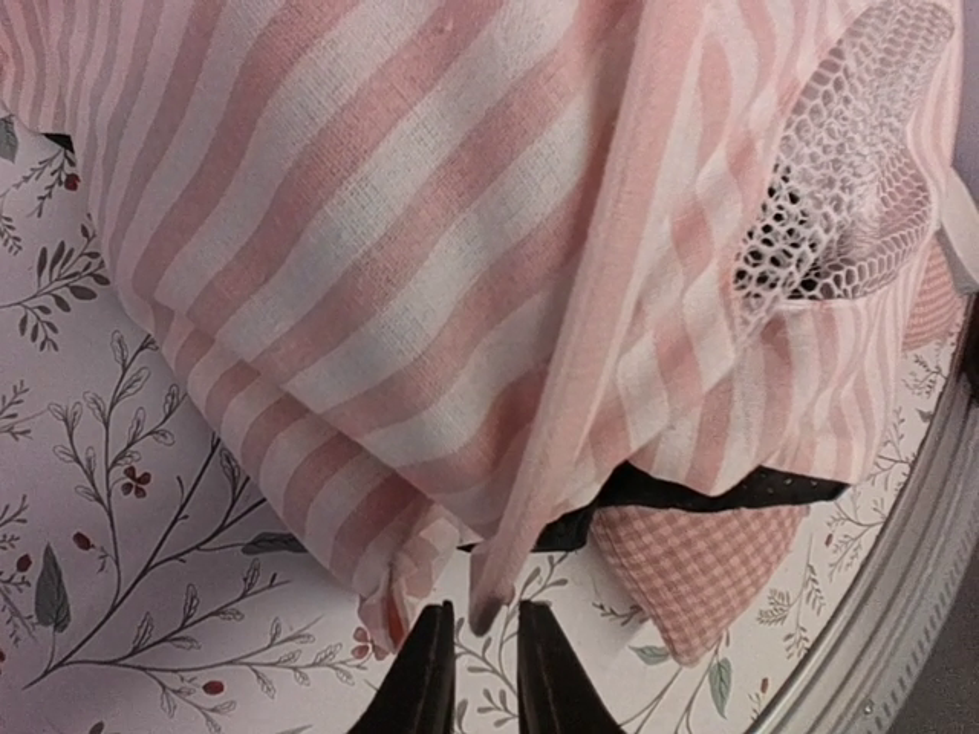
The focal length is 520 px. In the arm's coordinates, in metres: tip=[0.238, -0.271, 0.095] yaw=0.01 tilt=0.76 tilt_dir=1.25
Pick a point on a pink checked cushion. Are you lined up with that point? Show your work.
Pink checked cushion: pixel (695, 569)
Where the gripper would land if lowered straight down: (487, 624)
Error right in the image ≈ 0.093 m
Error up in the image ≈ -0.003 m
Image right, in the arm's axes = (cos(yaw), sin(yaw)) = (cos(0.01), sin(0.01)) = (1.000, 0.010)
Image up, in the arm's axes = (-sin(yaw), cos(yaw)) = (-0.010, 1.000)
Move = error right * image right + error up * image up = 0.093 * (1.000, 0.010) + (-0.003) * (-0.010, 1.000) = (0.093, -0.002) m
New position = tip + move = (0.238, -0.271) + (0.093, -0.002) = (0.331, -0.273) m
Distance to move = sqrt(0.093^2 + (-0.002)^2) = 0.093 m
Lined up (within 0.02 m)? 0.093 >= 0.02, so no
